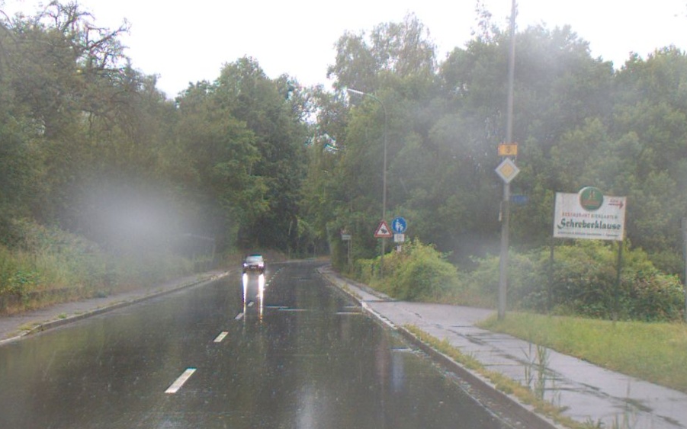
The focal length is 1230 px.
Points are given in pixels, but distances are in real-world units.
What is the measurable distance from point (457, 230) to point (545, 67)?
10.0m

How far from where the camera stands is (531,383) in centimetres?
1333

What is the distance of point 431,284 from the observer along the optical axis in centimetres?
4174

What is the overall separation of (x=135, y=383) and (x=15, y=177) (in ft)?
79.0

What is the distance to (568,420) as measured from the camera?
10.9 m

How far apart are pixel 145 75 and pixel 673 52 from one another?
3564 centimetres

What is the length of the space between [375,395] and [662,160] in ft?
72.9

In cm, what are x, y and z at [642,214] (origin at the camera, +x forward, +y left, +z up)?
(6294, -1518, 0)

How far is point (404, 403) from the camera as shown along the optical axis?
4837 cm

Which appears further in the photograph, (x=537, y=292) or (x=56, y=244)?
(x=56, y=244)

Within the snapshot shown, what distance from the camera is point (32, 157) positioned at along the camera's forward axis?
3440cm

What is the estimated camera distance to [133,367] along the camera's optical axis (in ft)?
184

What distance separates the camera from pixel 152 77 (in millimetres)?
50032

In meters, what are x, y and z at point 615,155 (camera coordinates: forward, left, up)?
(63.65, -13.98, 2.85)

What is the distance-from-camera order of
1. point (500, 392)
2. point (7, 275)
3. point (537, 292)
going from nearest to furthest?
point (500, 392), point (7, 275), point (537, 292)

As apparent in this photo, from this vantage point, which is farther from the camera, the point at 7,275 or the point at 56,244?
the point at 56,244

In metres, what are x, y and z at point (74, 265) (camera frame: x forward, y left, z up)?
(40.30, 8.86, -1.61)

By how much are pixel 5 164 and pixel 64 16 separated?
18.8 m

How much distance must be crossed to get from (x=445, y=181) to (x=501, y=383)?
188 feet

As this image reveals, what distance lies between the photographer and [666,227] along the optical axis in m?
66.7

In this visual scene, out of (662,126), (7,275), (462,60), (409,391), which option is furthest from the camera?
(462,60)

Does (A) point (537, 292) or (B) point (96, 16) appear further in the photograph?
(B) point (96, 16)

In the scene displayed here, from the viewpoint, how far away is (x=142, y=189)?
55.8 m
